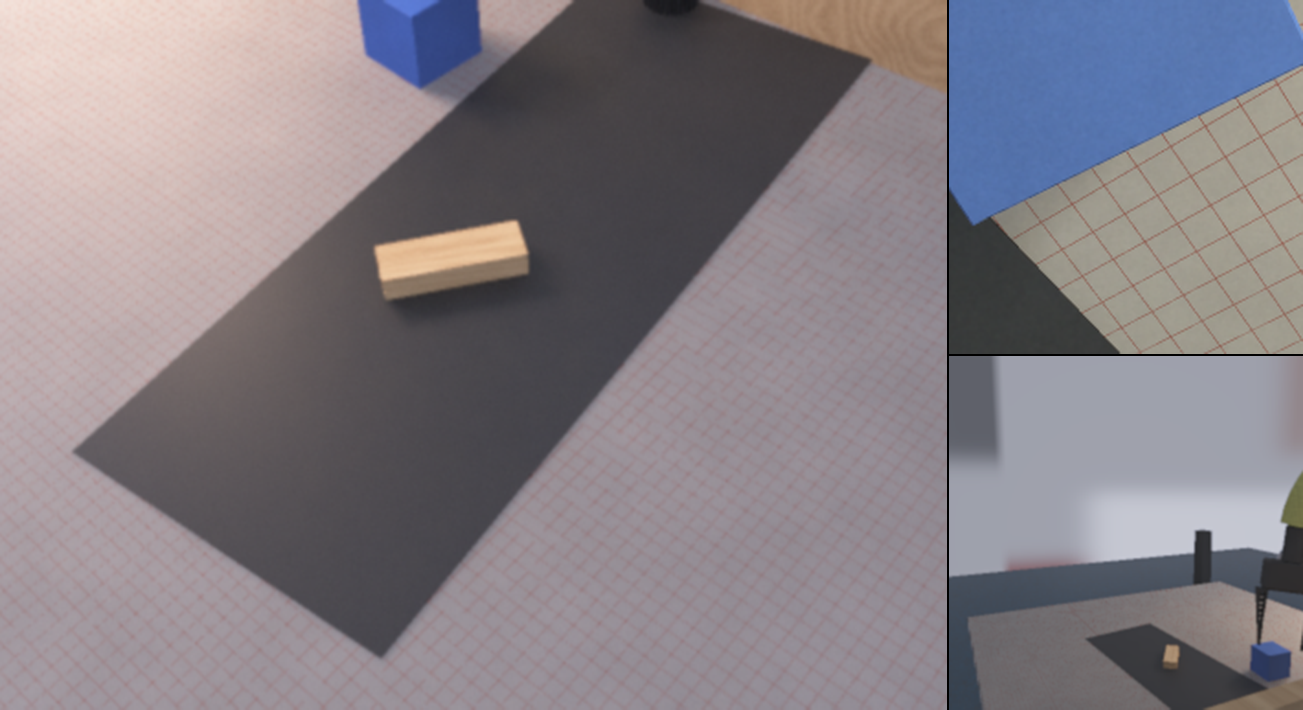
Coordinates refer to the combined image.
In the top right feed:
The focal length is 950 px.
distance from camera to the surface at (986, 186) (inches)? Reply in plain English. The camera sees the surface at (986, 186) at a depth of 5.8 in.
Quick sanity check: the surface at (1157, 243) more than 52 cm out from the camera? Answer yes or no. No
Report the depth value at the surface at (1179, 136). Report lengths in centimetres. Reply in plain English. The estimated depth of the surface at (1179, 136) from the camera is 20.6 cm.
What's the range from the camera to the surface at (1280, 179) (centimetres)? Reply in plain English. The distance between the lens and the surface at (1280, 179) is 21.1 cm.
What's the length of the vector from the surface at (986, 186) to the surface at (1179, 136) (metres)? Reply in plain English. Measured point to point, the surface at (986, 186) and the surface at (1179, 136) are 0.069 m apart.
